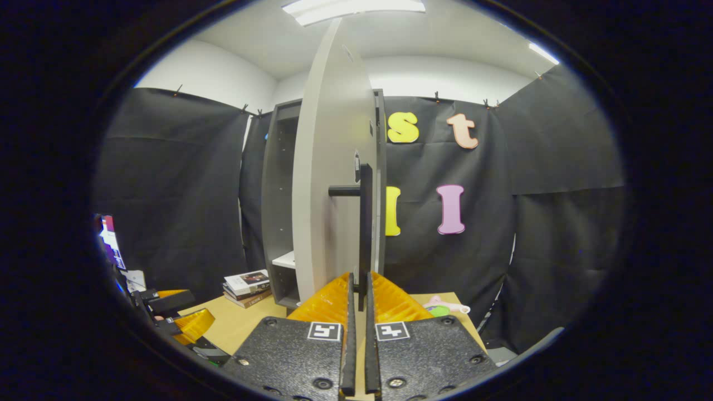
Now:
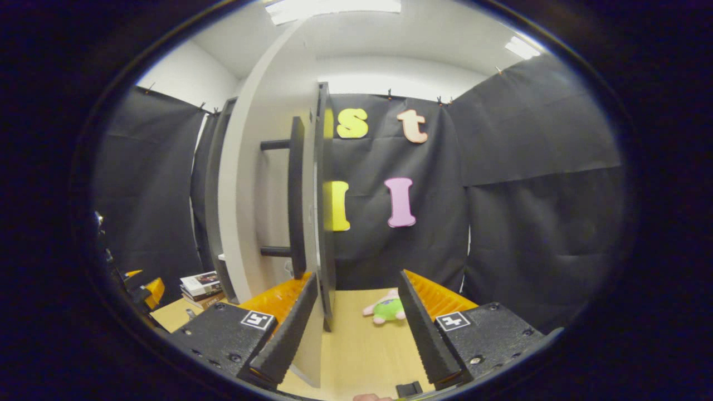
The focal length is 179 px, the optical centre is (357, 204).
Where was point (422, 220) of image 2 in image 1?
[470, 227]
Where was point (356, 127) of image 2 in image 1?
[407, 132]
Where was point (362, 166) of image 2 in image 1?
[414, 172]
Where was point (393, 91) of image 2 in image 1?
[440, 94]
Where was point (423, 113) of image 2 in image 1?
[472, 117]
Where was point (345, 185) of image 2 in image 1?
[397, 190]
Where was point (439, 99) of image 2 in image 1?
[485, 102]
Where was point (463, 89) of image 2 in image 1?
[509, 92]
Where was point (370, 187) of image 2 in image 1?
[421, 194]
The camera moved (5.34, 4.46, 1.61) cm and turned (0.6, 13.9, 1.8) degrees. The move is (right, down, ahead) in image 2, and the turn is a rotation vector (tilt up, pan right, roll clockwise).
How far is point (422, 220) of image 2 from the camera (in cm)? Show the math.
Match in image 1: (470, 227)
Lens distortion: too large to triangulate
Depth by eye ≈ 104.5 cm
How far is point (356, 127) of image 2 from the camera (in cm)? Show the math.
Match in image 1: (407, 132)
Lens distortion: too large to triangulate
Depth by eye ≈ 107.9 cm
